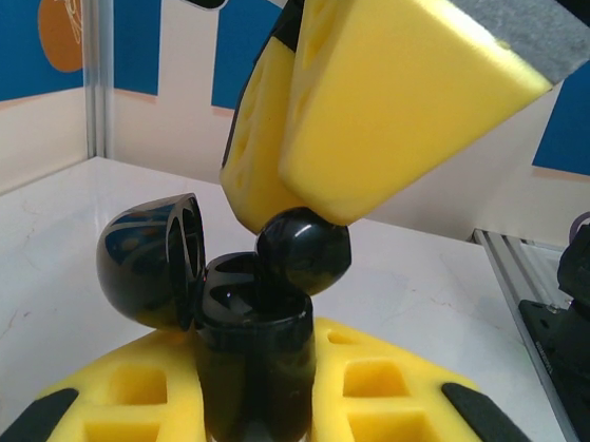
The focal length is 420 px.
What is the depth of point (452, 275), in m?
0.547
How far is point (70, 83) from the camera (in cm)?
75.6
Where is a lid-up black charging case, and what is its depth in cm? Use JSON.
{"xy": [252, 358], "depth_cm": 7.0}
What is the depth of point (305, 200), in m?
0.067
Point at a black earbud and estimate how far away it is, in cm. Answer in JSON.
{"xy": [303, 248], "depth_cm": 7.3}
